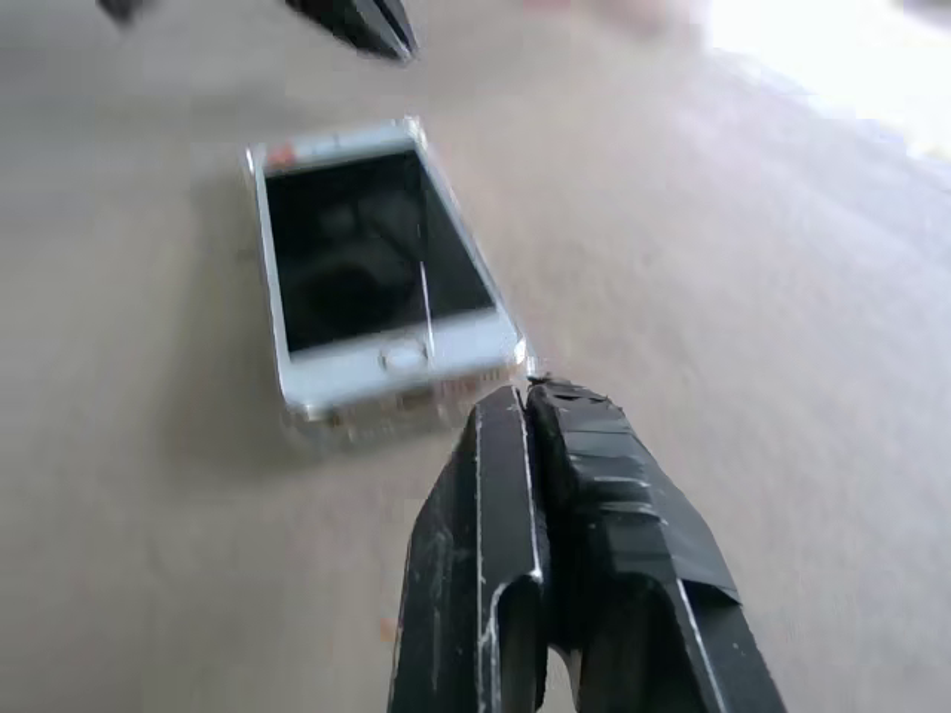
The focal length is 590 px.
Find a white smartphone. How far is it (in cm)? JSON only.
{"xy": [394, 327], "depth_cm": 14.4}
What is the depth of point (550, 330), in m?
0.154
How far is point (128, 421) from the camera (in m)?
0.138
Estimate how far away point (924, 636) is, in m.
0.106
